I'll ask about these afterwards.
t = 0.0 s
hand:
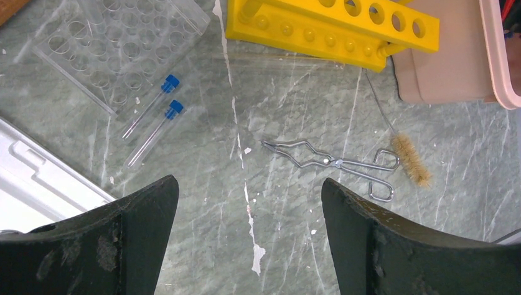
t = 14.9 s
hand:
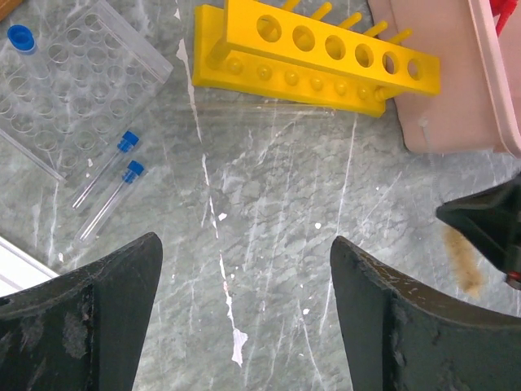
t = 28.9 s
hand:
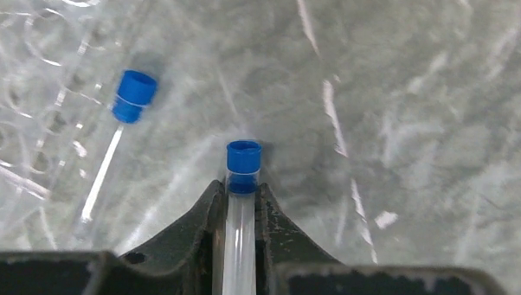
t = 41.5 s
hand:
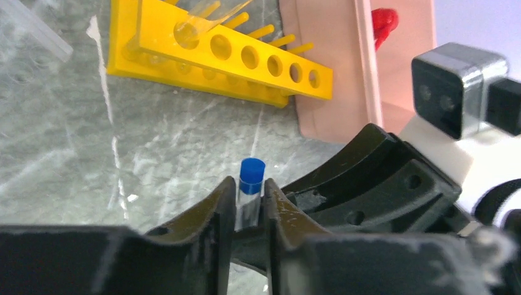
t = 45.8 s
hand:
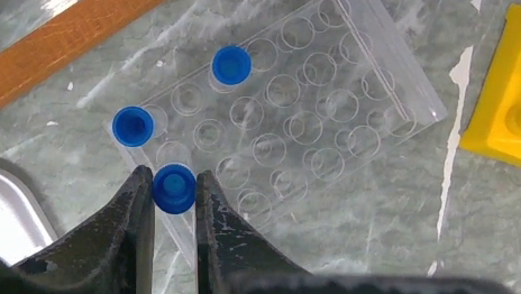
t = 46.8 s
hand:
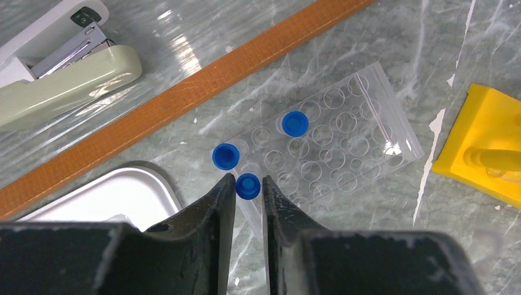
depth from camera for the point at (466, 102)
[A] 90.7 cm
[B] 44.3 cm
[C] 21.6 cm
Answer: C
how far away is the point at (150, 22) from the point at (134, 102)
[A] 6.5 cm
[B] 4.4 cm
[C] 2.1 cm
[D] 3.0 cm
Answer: A
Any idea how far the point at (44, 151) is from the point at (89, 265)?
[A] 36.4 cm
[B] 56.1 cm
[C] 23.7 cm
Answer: C
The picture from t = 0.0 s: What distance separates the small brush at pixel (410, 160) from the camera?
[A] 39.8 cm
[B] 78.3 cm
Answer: A
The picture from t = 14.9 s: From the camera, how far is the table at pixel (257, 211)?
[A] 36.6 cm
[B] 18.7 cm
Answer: A
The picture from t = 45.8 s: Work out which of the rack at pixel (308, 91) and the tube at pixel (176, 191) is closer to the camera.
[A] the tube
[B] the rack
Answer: A
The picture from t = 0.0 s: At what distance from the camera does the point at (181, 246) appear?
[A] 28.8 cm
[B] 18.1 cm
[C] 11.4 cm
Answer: A
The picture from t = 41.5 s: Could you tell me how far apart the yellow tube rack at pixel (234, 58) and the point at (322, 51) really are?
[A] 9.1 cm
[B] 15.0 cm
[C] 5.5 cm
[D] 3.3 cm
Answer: B
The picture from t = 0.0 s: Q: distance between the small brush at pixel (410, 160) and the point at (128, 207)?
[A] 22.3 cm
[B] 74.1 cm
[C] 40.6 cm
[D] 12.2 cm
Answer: C
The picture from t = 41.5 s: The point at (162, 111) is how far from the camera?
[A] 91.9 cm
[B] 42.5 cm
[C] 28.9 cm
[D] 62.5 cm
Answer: C
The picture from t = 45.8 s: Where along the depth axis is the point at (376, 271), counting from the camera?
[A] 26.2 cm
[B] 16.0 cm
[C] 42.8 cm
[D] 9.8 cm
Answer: A
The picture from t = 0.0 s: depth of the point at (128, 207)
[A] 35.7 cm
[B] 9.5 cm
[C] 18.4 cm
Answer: B
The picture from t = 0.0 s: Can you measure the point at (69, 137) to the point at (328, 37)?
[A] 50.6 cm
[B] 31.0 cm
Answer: B
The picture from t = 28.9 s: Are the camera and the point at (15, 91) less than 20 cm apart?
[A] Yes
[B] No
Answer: A
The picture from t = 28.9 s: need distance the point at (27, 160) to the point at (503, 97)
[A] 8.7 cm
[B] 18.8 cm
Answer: B
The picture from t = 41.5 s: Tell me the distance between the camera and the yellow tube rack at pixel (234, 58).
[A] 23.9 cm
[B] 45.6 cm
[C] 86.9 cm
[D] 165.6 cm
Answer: A
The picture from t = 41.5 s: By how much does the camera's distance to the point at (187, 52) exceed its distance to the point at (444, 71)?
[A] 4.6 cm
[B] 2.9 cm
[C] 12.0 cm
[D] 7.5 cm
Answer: D
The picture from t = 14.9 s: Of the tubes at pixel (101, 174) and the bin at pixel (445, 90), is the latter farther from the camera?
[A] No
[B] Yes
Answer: B
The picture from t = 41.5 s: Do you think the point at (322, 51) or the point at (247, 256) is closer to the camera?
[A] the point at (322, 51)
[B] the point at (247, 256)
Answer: B
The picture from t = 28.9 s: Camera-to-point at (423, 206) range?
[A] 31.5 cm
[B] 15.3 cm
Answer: B
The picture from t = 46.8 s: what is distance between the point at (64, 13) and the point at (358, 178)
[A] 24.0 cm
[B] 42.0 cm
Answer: A
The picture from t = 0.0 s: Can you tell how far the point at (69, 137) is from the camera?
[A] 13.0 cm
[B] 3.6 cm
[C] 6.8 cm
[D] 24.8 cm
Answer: D
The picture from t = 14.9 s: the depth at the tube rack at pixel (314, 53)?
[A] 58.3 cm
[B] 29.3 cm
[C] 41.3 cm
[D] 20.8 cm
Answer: B
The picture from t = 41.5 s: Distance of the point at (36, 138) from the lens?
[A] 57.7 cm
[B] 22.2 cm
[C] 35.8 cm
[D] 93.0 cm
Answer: B
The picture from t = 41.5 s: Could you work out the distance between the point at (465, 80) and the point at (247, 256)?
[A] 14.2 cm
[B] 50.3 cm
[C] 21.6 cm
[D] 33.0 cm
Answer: A
